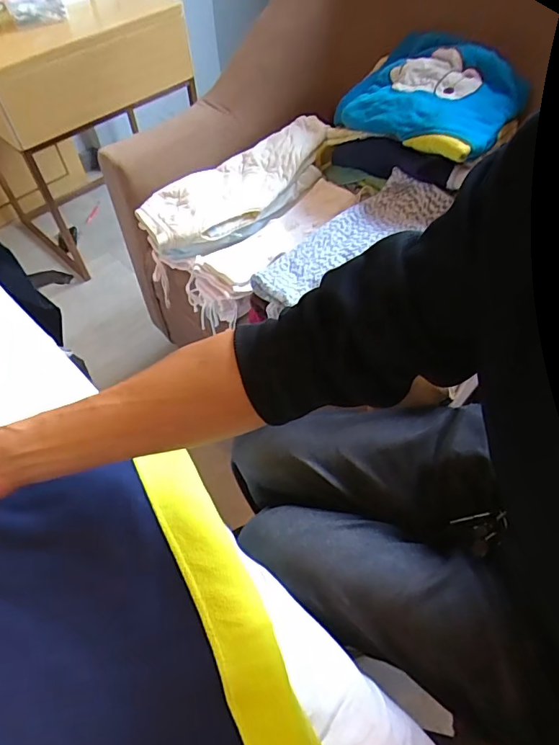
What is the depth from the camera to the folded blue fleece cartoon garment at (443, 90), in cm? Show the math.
Edge pixels: (373, 68), (521, 116)
Real size across the line of sight: about 28.4 cm
Size in the image = sqrt((521 - 373)^2 + (116 - 68)^2) = 156 px
Focal length: about 480 px
Depth = focal length * real size / size in the image = 480 * 28.4 / 156 = 87.4 cm
